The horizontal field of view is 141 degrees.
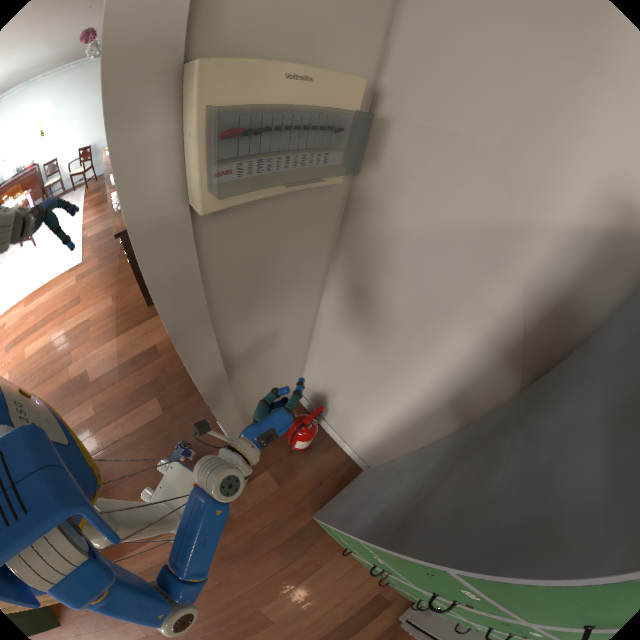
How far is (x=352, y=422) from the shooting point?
1.297 meters

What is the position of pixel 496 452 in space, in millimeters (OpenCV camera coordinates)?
(346, 260, 381)

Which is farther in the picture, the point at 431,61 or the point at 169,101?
the point at 431,61

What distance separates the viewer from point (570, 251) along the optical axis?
0.308 meters

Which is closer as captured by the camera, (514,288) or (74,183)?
(514,288)

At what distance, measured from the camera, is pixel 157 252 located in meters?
0.382

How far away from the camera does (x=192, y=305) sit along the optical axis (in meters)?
0.528

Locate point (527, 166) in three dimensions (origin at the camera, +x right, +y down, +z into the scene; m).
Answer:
(0.374, -0.277, 0.304)

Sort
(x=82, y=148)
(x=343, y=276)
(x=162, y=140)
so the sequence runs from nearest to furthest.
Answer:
(x=162, y=140) → (x=343, y=276) → (x=82, y=148)

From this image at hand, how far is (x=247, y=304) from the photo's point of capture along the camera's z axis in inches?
27.73

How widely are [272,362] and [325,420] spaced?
0.716 metres

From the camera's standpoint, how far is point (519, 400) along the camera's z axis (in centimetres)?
46.0

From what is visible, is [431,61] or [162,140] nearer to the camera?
[162,140]

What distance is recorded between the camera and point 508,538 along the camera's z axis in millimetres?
170

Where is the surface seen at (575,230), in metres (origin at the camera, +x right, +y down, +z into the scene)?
(0.458, -0.160, 0.284)

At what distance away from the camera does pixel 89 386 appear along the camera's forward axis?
1416 millimetres

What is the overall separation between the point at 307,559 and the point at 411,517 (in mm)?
1190

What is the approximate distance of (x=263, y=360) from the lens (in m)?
1.010

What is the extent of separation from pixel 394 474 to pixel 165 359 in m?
1.728

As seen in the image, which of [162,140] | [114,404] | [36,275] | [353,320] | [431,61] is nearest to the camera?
[162,140]

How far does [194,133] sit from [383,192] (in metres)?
0.467

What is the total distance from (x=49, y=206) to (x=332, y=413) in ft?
4.993

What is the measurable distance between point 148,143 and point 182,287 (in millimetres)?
294
